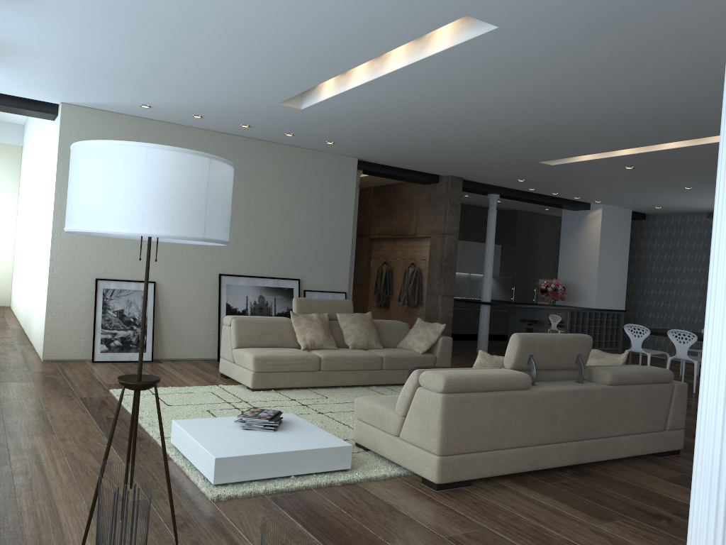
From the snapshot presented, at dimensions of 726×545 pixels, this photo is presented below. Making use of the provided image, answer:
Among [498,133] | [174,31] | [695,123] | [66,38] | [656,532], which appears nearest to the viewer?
[656,532]

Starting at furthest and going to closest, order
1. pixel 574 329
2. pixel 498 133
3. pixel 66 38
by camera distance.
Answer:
pixel 574 329
pixel 498 133
pixel 66 38

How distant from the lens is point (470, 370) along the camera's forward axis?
13.4ft

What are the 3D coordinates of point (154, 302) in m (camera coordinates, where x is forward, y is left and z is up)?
(7.85, 2.60, -0.38)

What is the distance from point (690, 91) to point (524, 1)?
2288mm

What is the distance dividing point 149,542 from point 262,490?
31.9 inches

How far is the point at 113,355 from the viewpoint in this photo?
7501 mm

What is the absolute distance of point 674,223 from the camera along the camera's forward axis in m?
13.0

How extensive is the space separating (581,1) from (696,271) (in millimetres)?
10400

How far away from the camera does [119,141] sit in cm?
248

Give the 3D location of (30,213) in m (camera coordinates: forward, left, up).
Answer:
(10.41, 5.51, 0.98)

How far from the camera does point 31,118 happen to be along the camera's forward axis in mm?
11673

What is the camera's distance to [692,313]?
12561mm

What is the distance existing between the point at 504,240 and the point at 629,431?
10.1m

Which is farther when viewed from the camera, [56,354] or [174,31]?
[56,354]

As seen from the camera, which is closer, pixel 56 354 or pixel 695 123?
pixel 695 123

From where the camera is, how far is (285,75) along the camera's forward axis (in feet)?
18.5

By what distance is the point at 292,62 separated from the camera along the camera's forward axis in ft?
17.3

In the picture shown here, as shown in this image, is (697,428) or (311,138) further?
(311,138)

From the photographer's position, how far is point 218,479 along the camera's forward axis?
353 centimetres

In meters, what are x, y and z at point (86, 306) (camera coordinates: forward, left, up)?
(7.48, 3.30, -0.41)

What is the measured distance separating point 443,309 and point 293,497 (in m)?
7.08

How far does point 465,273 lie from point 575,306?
9.31ft
